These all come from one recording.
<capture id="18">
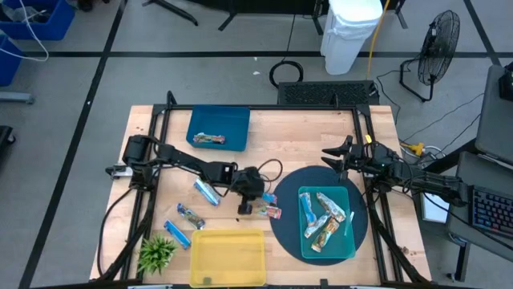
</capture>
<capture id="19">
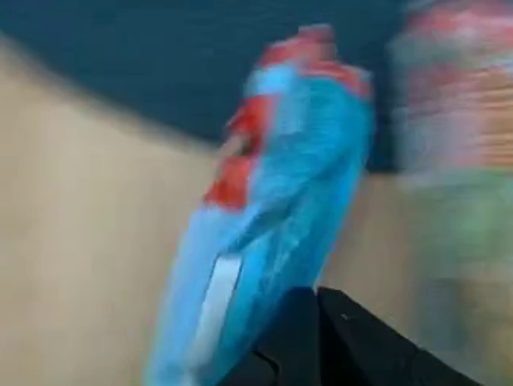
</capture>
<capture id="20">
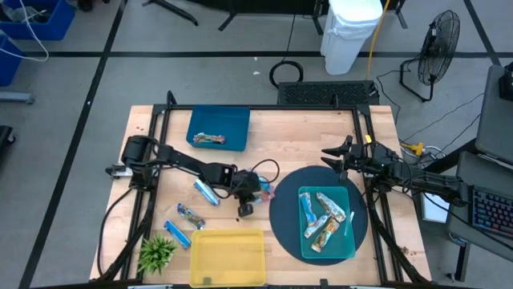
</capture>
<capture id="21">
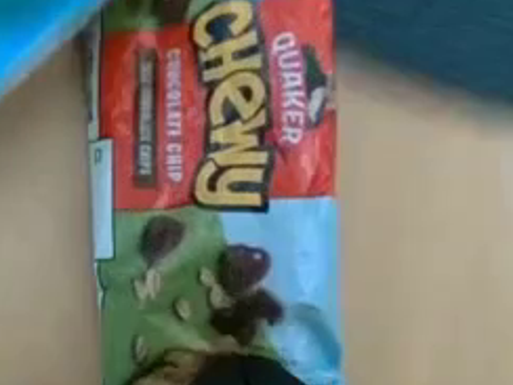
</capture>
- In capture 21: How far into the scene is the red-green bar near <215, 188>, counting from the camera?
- Seen from the camera, the red-green bar near <215, 188> lies at a depth of 99 millimetres.
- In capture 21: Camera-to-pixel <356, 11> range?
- In camera coordinates, pixel <356, 11> has a depth of 120 millimetres.
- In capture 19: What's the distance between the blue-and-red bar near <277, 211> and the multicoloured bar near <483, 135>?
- A straight line from the blue-and-red bar near <277, 211> to the multicoloured bar near <483, 135> would be 59 millimetres long.
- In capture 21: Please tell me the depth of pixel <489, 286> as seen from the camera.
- From the lens, pixel <489, 286> is about 118 millimetres away.
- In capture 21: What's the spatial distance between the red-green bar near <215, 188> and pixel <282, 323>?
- Measured point to point, the red-green bar near <215, 188> and pixel <282, 323> are 21 millimetres apart.
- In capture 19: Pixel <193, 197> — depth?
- The camera depth at pixel <193, 197> is 130 millimetres.
